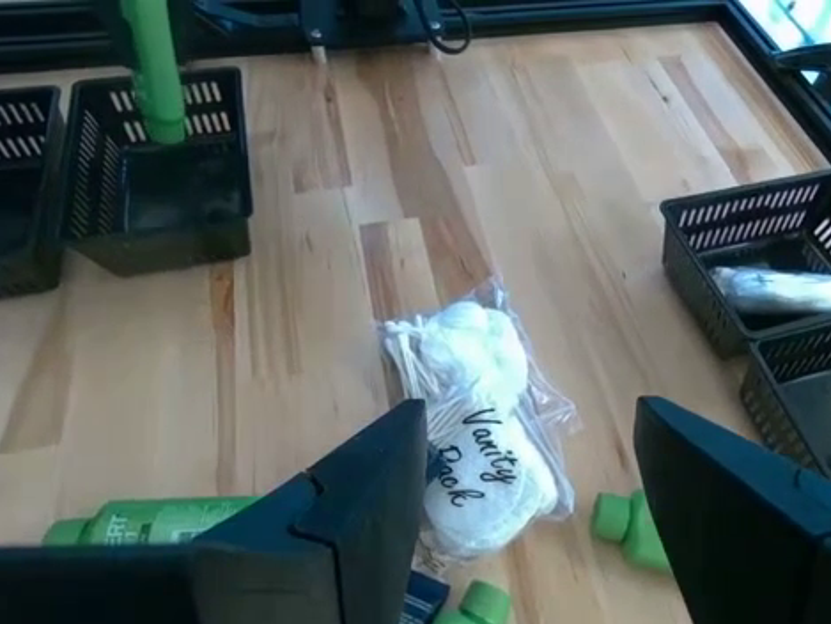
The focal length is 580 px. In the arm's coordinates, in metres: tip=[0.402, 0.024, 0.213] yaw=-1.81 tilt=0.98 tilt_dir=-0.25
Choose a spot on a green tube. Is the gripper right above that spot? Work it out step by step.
Green tube: pixel (158, 522)
Spot straight below the gripper: (500, 602)
Error right in the image ≈ -0.165 m
Error up in the image ≈ 0.030 m
Image right, in the arm's axes = (cos(yaw), sin(yaw)) = (cos(-1.81), sin(-1.81)) = (-0.237, -0.972)
Image up, in the arm's axes = (-sin(yaw), cos(yaw)) = (0.972, -0.237)
Move = error right * image right + error up * image up = -0.165 * (-0.237, -0.972) + 0.030 * (0.972, -0.237) = (0.068, 0.153) m
Goal = tip + move = (0.402, 0.024) + (0.068, 0.153) = (0.470, 0.177) m
Distance to move = sqrt(0.068^2 + 0.153^2) = 0.167 m
Lined up (within 0.02 m)? 0.167 >= 0.02, so no
